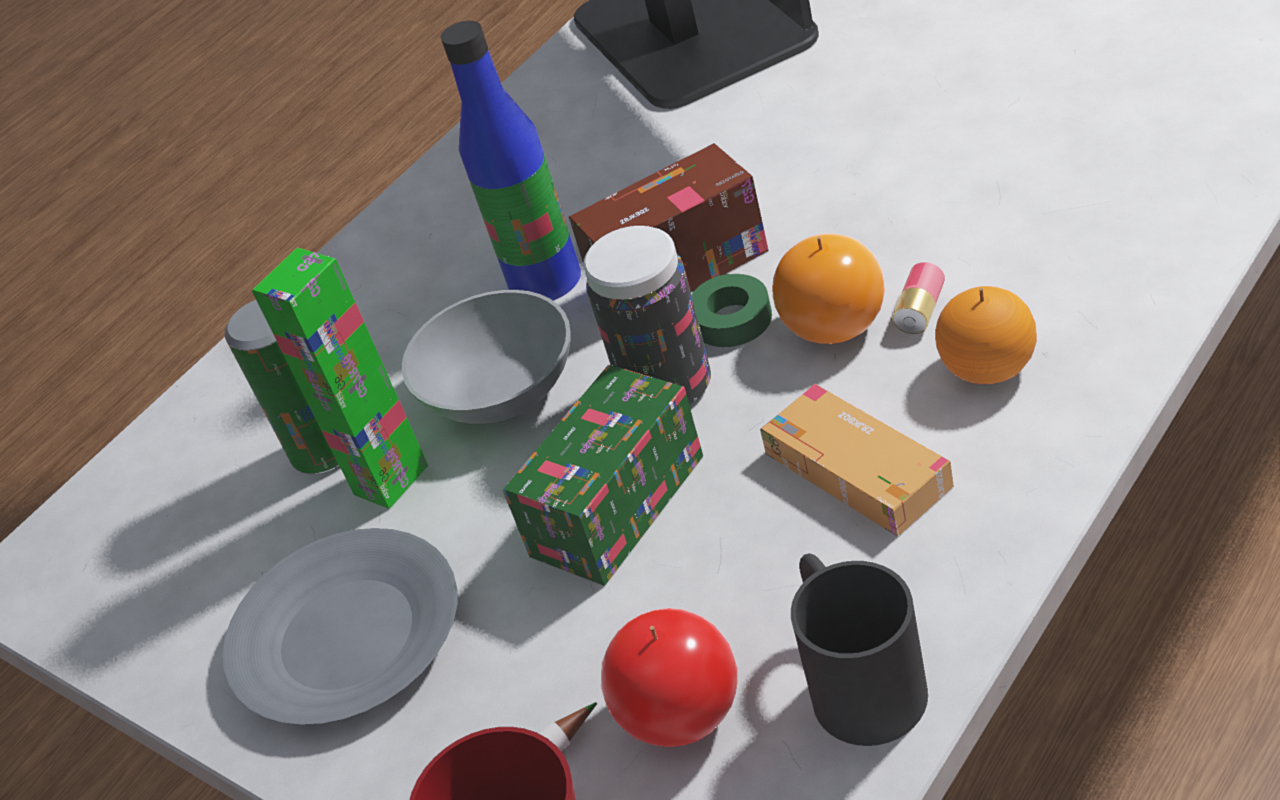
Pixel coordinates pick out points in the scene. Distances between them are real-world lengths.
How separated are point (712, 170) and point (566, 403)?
21.1cm

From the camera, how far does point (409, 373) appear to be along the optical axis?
3.972ft

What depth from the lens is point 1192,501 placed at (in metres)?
1.853

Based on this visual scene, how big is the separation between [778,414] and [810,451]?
4.3 cm

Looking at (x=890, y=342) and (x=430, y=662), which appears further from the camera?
(x=890, y=342)

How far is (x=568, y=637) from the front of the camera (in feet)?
3.443

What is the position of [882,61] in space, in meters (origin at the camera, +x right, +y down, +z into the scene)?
(0.211, -0.295, 1.434)

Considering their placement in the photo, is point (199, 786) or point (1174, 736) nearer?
point (1174, 736)

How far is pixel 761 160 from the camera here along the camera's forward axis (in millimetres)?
1369

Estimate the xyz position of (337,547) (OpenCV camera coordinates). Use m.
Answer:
(-0.208, 0.101, 1.133)

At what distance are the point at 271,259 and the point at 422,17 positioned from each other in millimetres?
686

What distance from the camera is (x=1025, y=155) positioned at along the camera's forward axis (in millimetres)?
1297

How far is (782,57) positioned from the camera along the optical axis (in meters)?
1.464

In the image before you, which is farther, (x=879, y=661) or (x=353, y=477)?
(x=353, y=477)

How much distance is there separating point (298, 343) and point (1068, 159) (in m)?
0.614

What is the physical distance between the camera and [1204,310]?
113.3cm

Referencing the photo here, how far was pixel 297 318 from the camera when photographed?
104.5 cm
